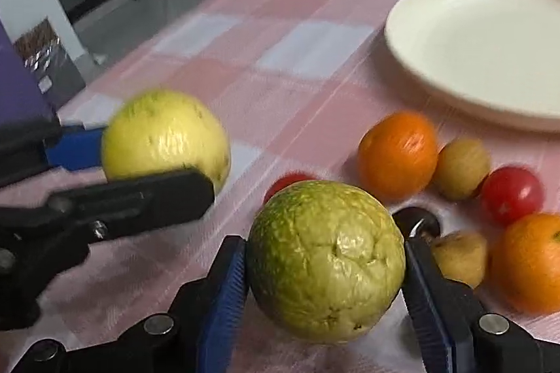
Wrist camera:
Input: Is the green fruit at pixel <326, 259>'s width under 0.068 m? Answer yes or no.
Output: Yes
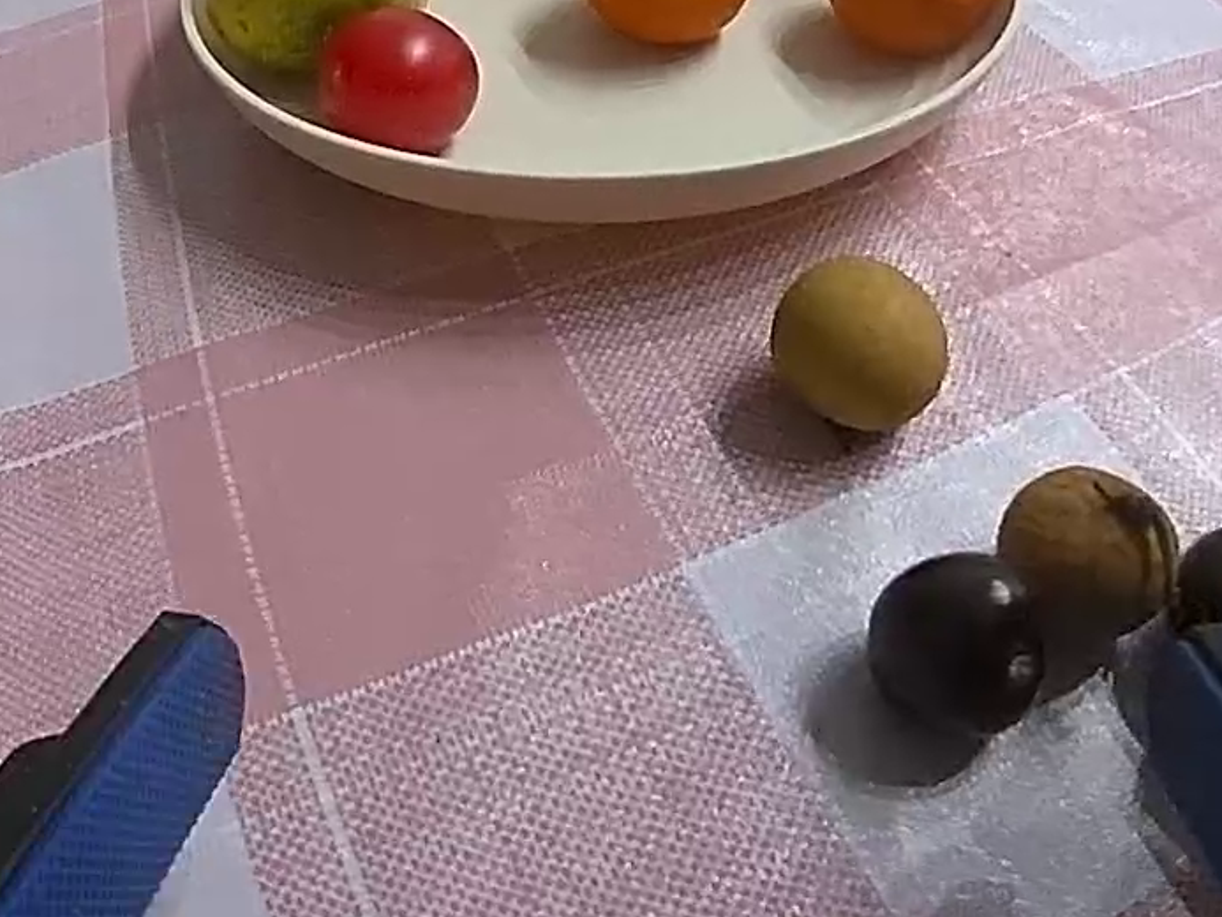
Input: Is the tan fruit at pixel <859, 344>'s width under 0.04 m? Answer yes or no.
Output: Yes
